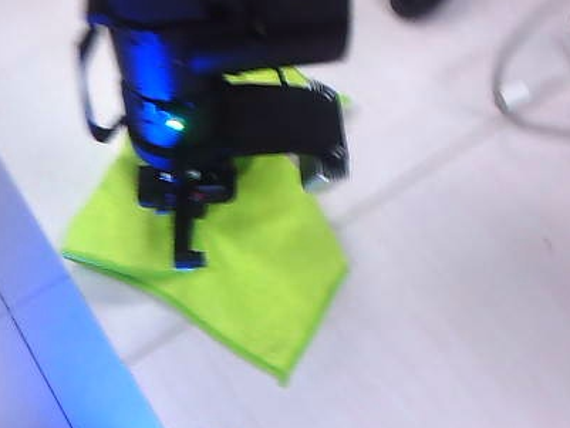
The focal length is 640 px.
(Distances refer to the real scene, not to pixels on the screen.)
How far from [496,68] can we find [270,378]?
1.047 feet

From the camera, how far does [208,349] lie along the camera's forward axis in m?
0.431

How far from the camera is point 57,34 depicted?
546mm

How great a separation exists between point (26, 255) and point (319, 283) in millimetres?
998

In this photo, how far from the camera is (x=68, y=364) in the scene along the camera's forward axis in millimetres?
1195

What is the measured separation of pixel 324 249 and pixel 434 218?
0.087 metres

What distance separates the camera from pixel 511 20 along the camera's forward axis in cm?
56.9

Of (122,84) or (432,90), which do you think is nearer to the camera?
(122,84)

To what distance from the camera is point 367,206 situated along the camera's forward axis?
1.581 ft

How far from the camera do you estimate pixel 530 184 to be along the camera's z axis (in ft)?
1.623

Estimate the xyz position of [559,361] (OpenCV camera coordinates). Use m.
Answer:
(0.181, 0.097, 0.435)

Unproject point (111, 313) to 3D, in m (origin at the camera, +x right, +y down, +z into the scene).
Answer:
(-0.117, 0.067, 0.439)

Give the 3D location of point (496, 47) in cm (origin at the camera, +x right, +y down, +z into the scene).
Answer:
(18.1, -14.3, 55.4)

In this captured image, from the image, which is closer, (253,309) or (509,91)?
(253,309)

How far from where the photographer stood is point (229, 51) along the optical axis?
279mm

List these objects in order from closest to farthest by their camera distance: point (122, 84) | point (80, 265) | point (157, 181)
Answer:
point (122, 84), point (157, 181), point (80, 265)

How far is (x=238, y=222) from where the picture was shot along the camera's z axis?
1.494 feet

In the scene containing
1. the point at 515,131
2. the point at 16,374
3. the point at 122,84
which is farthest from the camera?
the point at 16,374

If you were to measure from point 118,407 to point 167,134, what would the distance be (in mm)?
955

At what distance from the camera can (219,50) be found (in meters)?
0.277

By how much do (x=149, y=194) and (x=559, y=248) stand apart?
296mm

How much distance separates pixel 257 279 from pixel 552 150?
25.6 centimetres
